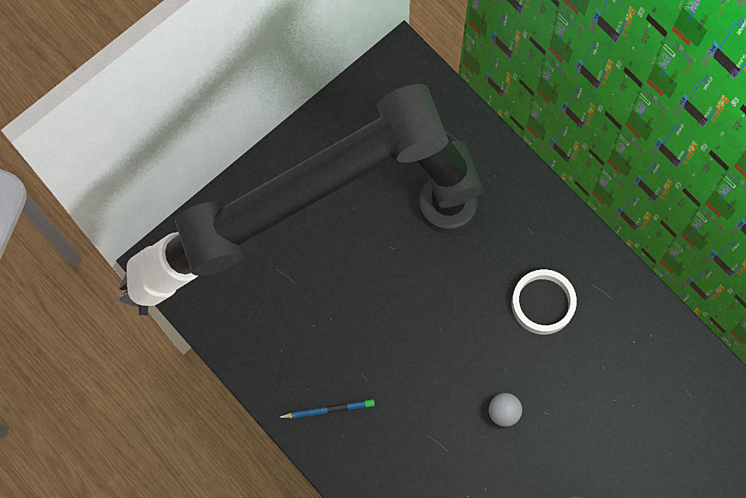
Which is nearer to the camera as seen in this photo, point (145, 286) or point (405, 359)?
point (145, 286)

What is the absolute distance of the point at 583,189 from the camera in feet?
8.10

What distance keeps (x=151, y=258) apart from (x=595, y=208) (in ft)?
3.55

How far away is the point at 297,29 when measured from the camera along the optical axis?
1.77 metres

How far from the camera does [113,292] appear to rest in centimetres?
268.1

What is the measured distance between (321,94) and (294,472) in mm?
887

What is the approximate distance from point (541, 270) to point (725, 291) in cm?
50.0

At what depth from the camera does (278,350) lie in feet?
6.28

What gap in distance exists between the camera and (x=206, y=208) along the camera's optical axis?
1612 mm

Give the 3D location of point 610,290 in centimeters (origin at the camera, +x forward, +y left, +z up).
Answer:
(193.1, -35.4, -6.2)

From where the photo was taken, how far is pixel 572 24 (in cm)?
199.9

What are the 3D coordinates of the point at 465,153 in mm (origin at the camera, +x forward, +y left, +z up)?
(1807, -129, 133)

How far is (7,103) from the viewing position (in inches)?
110.09

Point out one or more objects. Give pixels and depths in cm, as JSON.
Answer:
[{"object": "ball", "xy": [505, 409], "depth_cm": 183.8}]

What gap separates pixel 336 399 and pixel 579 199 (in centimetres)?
47.8

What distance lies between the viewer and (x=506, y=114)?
252.7 centimetres

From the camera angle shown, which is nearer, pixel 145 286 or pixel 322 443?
pixel 145 286
